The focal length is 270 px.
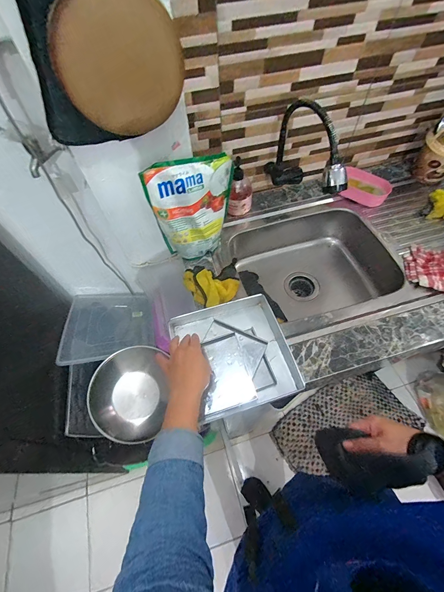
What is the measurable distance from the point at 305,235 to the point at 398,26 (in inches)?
20.98

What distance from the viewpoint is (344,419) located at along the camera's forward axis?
1.250 m

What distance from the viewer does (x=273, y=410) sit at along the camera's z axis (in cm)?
124.3

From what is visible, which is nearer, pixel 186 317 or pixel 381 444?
pixel 381 444

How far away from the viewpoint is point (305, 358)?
588 mm

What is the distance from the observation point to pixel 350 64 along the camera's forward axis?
63.8cm

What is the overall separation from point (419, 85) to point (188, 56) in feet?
2.085

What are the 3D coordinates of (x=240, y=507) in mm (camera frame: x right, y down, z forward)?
(74, 836, 1066)

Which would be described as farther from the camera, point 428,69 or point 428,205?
point 428,205

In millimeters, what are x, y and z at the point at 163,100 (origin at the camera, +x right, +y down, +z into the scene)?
(-103, -345, 476)

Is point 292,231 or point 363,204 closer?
point 363,204

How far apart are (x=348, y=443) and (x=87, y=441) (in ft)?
2.416

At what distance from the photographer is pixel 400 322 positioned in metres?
0.621

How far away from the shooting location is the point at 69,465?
2.505ft

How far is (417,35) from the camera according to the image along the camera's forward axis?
61.6 cm

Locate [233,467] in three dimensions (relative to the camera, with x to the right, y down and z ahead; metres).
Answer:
(0.049, 0.725, 1.138)

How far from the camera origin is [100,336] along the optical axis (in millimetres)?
904

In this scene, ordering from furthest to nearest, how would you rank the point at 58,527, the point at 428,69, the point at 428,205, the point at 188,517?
the point at 58,527 → the point at 428,205 → the point at 428,69 → the point at 188,517

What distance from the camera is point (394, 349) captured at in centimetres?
58.8

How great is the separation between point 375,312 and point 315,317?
0.484 ft

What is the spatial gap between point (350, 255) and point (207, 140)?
566mm

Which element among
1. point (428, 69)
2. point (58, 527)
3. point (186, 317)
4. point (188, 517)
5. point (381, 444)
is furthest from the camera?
point (58, 527)

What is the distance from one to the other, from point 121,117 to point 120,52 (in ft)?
0.287
